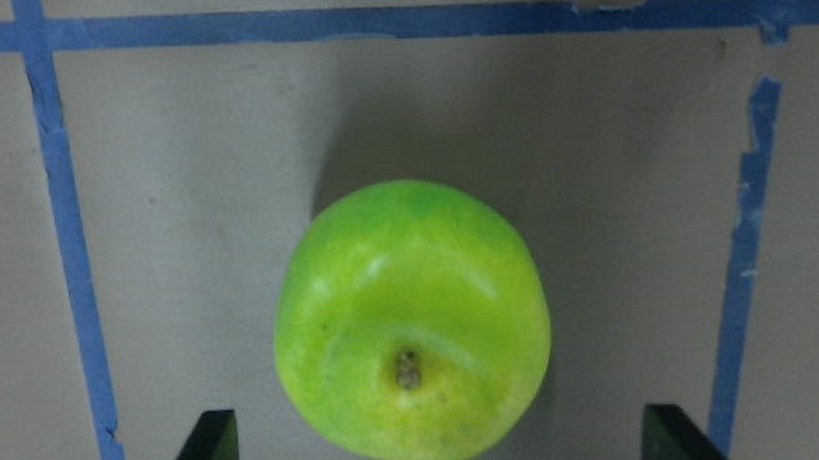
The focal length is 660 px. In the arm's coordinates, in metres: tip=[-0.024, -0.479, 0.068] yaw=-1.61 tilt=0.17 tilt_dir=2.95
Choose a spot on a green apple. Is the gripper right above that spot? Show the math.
Green apple: at (410, 323)
Going straight down, the gripper lands at: (432, 378)
Offset right in the picture ≈ -0.006 m
Offset up in the picture ≈ 0.016 m
Picture right, in the arm's axes = (cos(yaw), sin(yaw)) = (cos(-1.61), sin(-1.61)) = (-0.039, -0.999)
Picture up, in the arm's axes = (-sin(yaw), cos(yaw)) = (0.999, -0.039)
Move = offset right * picture right + offset up * picture up = -0.006 * (-0.039, -0.999) + 0.016 * (0.999, -0.039) = (0.016, 0.005) m
Target = tip + move = (-0.024, -0.479) + (0.016, 0.005) = (-0.008, -0.474) m
Length of the move = sqrt(0.016^2 + 0.005^2) = 0.017 m
Lined up (within 0.02 m)? 0.017 < 0.02, so yes
